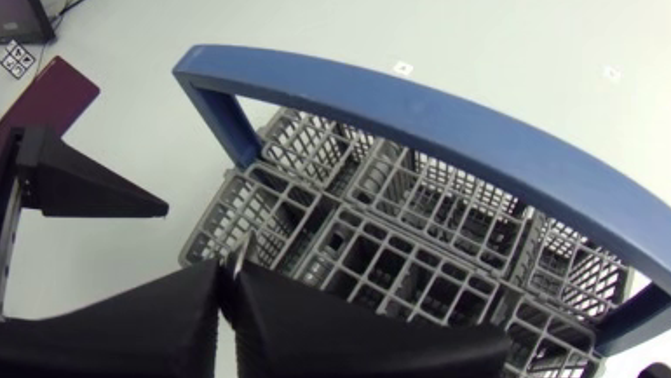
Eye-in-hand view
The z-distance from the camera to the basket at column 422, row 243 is 182 mm.
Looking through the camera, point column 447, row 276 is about 172 mm away.
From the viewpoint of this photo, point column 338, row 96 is 105 mm away.
